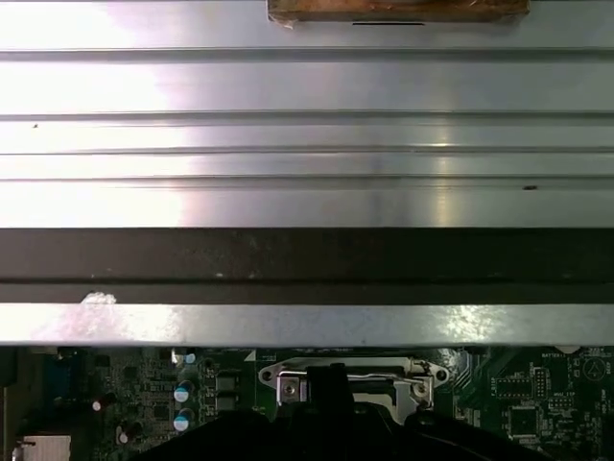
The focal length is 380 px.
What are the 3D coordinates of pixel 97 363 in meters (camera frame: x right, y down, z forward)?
(-0.113, 0.070, 0.205)

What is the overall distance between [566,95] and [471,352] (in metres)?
0.167

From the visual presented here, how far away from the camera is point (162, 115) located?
9.15 inches

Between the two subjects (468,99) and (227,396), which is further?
(468,99)

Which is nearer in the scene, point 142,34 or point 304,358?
point 304,358

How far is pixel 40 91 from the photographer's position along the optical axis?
9.14 inches

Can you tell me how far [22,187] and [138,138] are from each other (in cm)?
7.8

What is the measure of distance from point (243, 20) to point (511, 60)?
0.167 metres

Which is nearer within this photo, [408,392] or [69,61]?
[408,392]

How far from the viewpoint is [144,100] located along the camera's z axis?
232 mm

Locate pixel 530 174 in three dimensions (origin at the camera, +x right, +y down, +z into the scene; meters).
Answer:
(0.138, -0.037, 0.232)

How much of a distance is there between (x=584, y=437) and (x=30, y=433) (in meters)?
0.283

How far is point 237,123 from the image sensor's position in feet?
0.763

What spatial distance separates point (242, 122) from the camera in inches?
9.16

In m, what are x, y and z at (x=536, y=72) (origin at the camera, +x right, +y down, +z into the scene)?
(0.142, -0.099, 0.231)

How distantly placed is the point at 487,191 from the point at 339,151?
9.5 cm

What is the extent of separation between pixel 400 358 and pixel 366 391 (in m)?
0.025

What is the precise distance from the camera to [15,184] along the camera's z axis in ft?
0.764

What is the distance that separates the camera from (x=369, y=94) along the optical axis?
0.232m

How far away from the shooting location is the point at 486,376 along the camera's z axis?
8.10 inches

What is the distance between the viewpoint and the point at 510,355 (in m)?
0.206
